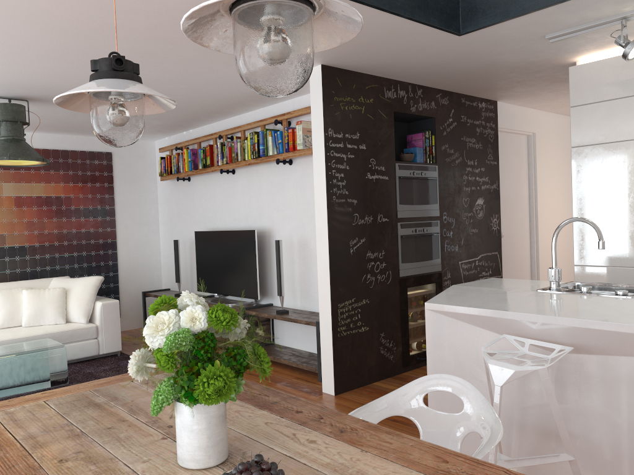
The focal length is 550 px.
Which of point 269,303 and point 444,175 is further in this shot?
point 269,303

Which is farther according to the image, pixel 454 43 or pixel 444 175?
pixel 444 175

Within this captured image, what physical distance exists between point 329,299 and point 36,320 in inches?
122

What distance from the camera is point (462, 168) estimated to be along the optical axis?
5303 mm

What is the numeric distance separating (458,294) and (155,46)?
2.45 meters

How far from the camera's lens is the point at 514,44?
12.5ft

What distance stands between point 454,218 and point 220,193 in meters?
2.66

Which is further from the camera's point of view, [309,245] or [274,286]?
[274,286]

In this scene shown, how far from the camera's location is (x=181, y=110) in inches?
218

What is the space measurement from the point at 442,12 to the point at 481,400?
2.43m

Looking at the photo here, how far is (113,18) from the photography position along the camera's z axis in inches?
120

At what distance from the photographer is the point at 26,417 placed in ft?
5.94

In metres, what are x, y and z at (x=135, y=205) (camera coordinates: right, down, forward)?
(-2.40, -0.43, 7.28)

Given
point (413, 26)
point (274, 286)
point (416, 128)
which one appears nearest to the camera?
point (413, 26)

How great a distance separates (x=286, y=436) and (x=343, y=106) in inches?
123

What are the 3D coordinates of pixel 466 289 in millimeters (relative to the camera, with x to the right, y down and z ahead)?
(884, 309, 3247)

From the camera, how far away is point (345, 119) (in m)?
4.26

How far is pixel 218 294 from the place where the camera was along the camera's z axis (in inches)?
238

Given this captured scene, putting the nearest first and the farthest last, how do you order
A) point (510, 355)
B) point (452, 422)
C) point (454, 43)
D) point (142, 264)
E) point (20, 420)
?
point (20, 420) < point (452, 422) < point (510, 355) < point (454, 43) < point (142, 264)

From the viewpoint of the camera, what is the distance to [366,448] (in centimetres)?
146

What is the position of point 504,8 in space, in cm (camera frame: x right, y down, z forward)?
(112, -137, 329)

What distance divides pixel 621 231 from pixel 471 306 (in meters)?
1.92

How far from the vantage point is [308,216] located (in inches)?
202
